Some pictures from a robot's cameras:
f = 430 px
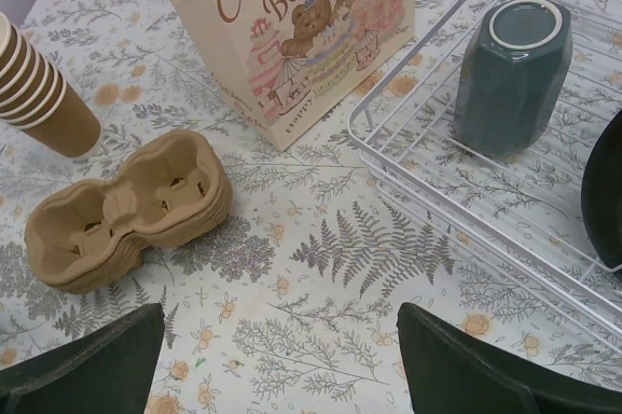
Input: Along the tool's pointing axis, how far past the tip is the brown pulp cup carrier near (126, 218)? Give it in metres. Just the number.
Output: 0.217
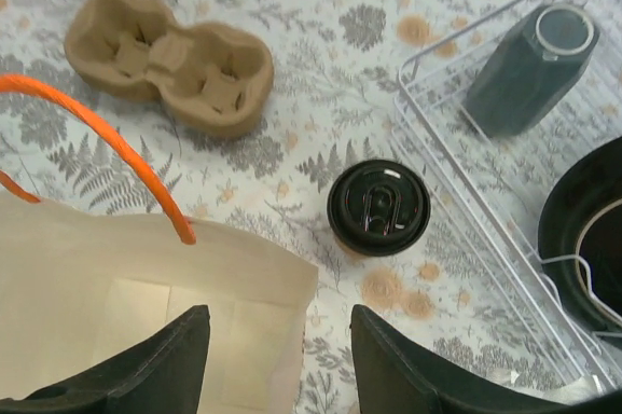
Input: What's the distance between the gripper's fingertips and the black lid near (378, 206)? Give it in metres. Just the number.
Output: 0.238
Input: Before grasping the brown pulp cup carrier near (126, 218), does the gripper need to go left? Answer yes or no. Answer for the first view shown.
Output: yes
